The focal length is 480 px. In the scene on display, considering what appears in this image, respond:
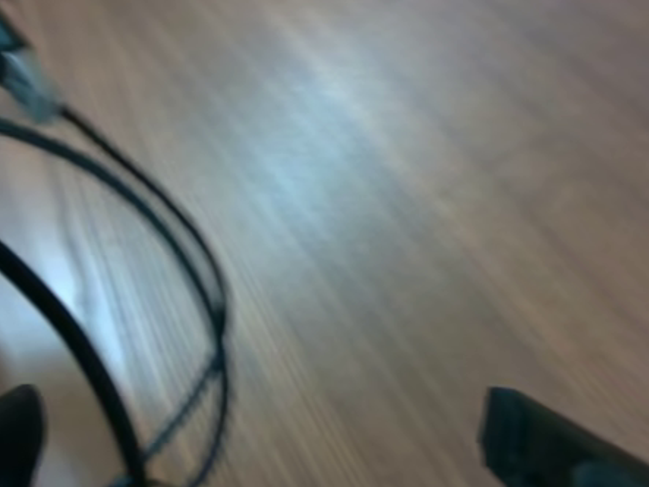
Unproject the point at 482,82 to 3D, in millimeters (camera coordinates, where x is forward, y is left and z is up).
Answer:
(363, -115, 118)

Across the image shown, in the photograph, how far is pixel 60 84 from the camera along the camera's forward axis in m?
0.421

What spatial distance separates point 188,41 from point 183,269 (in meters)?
0.214

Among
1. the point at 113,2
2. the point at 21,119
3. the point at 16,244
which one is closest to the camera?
the point at 16,244

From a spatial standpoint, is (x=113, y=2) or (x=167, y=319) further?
(x=113, y=2)

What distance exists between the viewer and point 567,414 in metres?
0.289

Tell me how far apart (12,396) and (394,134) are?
1.044 ft

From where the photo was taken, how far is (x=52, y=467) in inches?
12.39

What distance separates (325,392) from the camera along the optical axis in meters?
0.308

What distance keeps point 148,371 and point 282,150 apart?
0.192 m

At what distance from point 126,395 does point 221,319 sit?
0.086 metres

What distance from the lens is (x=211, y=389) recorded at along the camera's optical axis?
317 mm

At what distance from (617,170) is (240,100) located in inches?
10.79

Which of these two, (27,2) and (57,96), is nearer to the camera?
(57,96)

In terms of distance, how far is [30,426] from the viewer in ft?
0.274

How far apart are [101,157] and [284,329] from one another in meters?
0.220

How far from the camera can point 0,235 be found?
0.379 metres

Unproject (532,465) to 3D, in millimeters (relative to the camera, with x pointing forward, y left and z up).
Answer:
(85, -35, -38)

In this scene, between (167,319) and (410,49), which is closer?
(167,319)

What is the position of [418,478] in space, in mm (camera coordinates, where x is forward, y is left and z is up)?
(287, -54, -138)

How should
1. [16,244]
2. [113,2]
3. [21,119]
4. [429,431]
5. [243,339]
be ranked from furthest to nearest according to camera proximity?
[113,2]
[21,119]
[16,244]
[243,339]
[429,431]

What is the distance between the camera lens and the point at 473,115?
1.167 ft

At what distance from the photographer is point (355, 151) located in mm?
359
